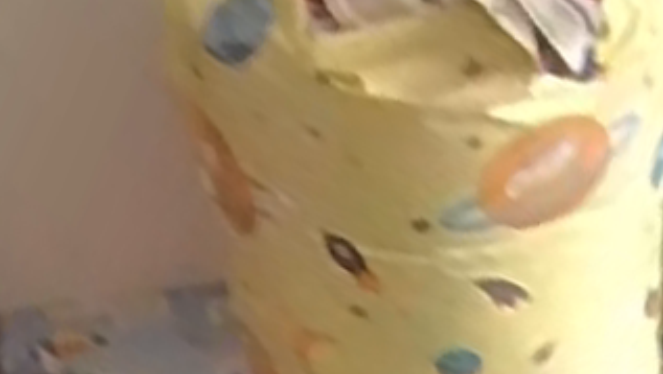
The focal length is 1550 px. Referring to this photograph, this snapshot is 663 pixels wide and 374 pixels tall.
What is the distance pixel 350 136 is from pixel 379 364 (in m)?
0.295

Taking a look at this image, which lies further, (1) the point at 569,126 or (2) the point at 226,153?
(2) the point at 226,153

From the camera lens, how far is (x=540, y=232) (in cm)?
146.0

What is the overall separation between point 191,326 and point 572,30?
867 mm

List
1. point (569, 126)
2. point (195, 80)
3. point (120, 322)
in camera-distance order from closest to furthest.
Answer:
point (569, 126)
point (195, 80)
point (120, 322)

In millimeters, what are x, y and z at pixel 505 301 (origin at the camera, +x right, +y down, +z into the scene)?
(171, 114, 1527)

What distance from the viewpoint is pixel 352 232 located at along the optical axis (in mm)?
1495

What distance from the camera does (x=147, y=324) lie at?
2046 millimetres

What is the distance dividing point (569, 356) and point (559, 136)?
336 mm

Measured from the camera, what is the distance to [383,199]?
1.457 m

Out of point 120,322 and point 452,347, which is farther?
point 120,322

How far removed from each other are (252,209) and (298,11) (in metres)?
0.234

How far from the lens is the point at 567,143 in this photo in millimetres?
1381

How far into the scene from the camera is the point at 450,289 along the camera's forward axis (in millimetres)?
1506

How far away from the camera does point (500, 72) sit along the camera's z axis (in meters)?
1.355

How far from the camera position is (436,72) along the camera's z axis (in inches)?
53.71

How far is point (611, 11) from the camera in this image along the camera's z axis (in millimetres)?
1406

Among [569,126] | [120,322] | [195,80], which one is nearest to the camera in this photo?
[569,126]

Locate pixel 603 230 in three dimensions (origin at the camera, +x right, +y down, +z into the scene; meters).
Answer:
(0.266, 0.043, 1.504)

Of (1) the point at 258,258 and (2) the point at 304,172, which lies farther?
(1) the point at 258,258

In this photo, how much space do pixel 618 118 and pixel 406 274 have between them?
0.849 ft

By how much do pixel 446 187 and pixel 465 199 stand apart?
22 mm

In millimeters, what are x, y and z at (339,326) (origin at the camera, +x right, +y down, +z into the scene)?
(9, 144, 1604)
